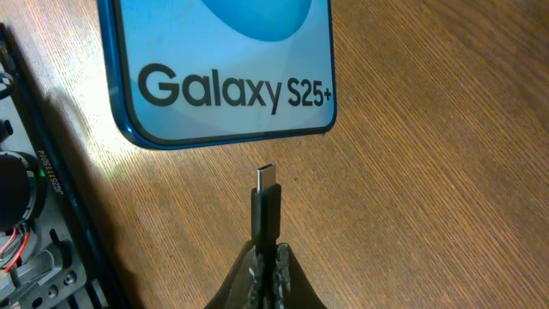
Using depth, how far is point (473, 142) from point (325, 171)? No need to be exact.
10cm
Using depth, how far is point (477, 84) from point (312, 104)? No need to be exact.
16cm
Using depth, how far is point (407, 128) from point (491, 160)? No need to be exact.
5cm
